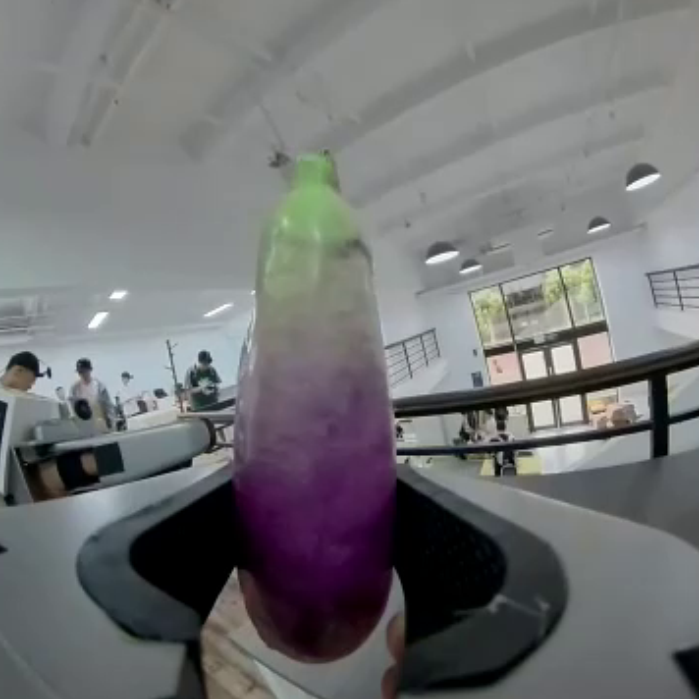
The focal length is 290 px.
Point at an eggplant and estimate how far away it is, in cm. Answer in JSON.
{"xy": [313, 423], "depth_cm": 8.0}
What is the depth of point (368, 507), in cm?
8.0
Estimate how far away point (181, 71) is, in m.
2.021
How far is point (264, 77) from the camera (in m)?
2.391
